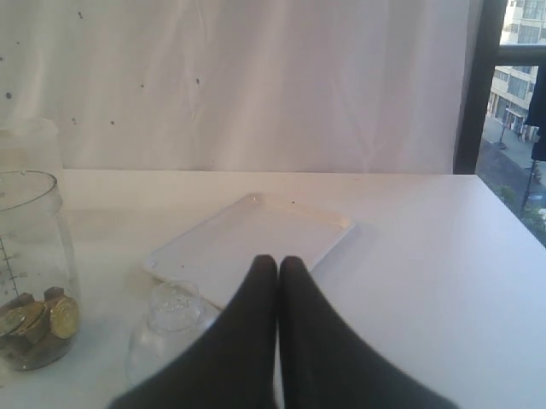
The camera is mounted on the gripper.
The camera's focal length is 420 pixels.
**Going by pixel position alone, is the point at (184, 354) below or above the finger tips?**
below

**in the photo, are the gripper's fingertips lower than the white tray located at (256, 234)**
yes

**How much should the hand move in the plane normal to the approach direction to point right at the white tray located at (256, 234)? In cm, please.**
1.8 cm left, 18.0 cm down

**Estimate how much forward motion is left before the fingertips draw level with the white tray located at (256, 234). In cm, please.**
approx. 39.6 cm

